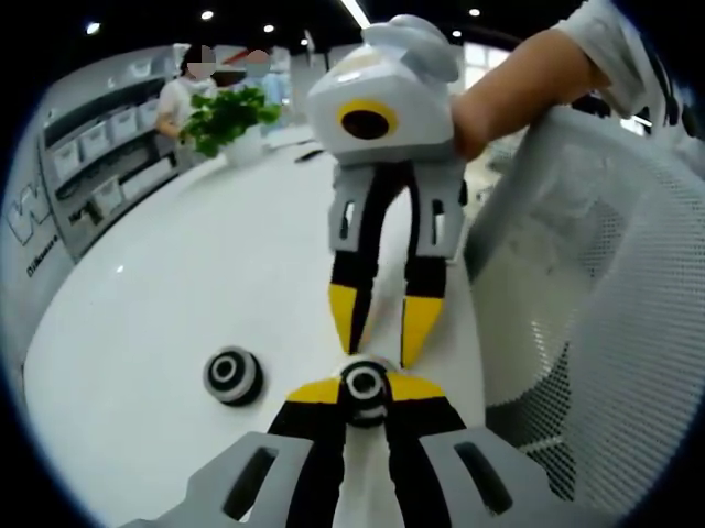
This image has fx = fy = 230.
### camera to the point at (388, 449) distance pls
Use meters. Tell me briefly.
It's 0.104 m away.

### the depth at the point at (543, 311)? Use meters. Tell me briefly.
Depth: 0.152 m.

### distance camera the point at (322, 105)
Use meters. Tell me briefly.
About 0.083 m.

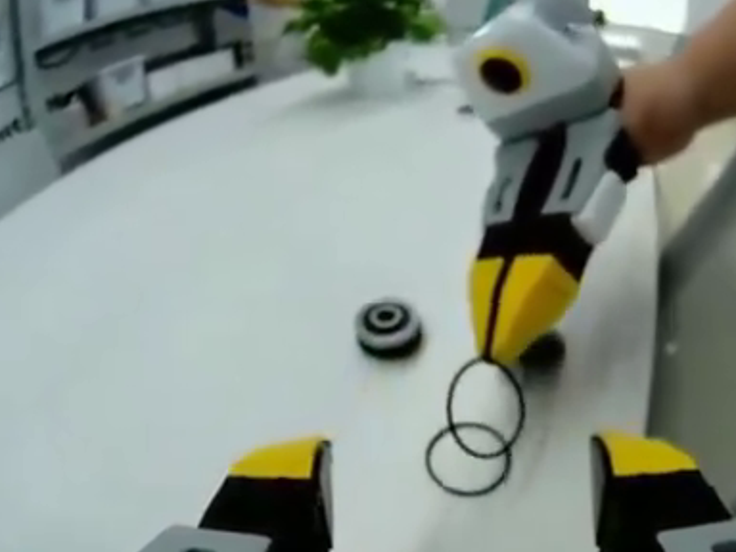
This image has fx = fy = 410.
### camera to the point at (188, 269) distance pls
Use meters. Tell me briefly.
It's 0.370 m away.

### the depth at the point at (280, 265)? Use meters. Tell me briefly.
Depth: 0.353 m.

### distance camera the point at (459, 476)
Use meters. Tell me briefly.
About 0.181 m.

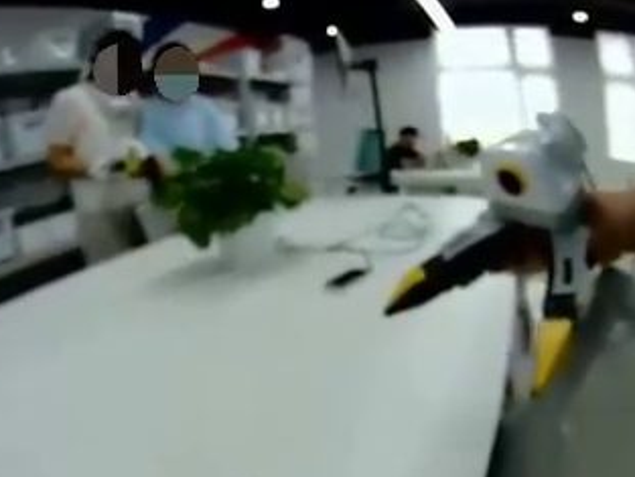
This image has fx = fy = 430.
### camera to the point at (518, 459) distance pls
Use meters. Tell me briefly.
It's 0.337 m away.

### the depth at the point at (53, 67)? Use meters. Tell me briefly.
Depth: 2.003 m.

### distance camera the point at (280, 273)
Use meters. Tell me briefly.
About 0.939 m.

